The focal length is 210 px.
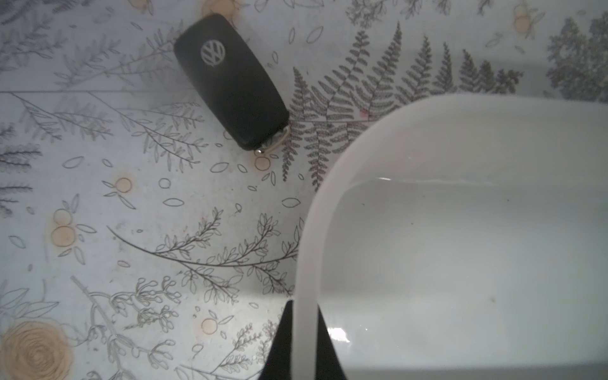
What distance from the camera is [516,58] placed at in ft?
0.43

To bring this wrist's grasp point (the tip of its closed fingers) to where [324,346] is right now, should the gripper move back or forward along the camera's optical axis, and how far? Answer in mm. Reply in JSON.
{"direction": "back", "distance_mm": 28}

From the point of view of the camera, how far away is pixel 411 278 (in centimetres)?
11.5

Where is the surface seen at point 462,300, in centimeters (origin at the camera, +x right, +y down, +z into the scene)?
(8.9, 5.6, 11.6)

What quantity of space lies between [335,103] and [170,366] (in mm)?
174

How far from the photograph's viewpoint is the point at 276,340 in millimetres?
70

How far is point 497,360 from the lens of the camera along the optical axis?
0.12 meters

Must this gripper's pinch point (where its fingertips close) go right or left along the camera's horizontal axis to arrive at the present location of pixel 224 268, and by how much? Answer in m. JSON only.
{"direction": "left", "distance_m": 0.045}

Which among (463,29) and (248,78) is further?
(463,29)

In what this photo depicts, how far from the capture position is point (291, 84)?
12.5 centimetres

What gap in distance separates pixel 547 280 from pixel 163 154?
0.22 meters

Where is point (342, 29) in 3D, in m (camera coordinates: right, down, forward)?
(0.025, -0.088, 0.126)

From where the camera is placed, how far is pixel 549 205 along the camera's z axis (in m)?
0.12

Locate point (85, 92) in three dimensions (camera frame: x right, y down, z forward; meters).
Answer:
(-0.120, -0.051, 0.119)

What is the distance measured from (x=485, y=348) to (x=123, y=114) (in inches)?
9.30

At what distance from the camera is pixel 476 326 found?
0.12m

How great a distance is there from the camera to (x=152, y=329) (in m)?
0.12

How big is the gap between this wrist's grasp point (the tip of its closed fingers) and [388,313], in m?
0.05

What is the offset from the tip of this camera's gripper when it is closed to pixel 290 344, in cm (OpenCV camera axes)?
(-0.4, -0.5, -2.7)

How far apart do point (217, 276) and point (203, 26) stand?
0.409 ft

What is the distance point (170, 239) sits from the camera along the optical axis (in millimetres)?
123

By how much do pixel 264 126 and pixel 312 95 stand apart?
3.7 cm
